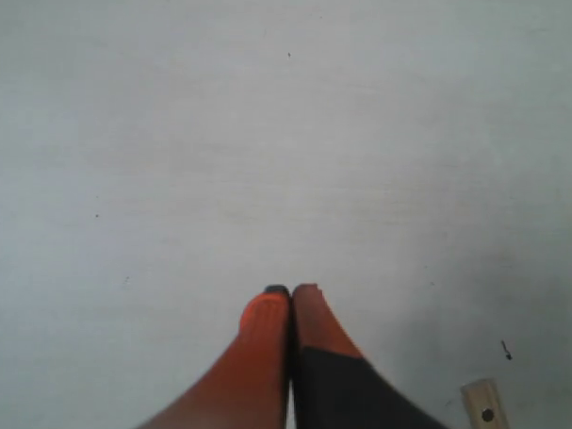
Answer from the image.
(1) What's the camera depth reading for pixel (39, 260) (meters)? Tell me briefly.
Solution: The estimated depth of pixel (39, 260) from the camera is 0.262 m.
(2) Distance of pixel (113, 19) from the lens (meters)? Tell me briefly.
Solution: The z-distance from the camera to pixel (113, 19) is 0.275 m.
(3) Length of the straight line joining pixel (39, 260) and pixel (541, 407) (meters)? Tell me briefly.
Solution: Taking depth into account, pixel (39, 260) and pixel (541, 407) are 0.315 m apart.
(4) am i right that pixel (558, 247) is further from camera than pixel (51, 121)
Write 1 for yes and 0 for no.
Solution: 1
(5) Please give distance of pixel (51, 121) from pixel (558, 247). Answer in meters. Tell me briefly.
Solution: distance from pixel (51, 121) to pixel (558, 247) is roughly 0.325 m
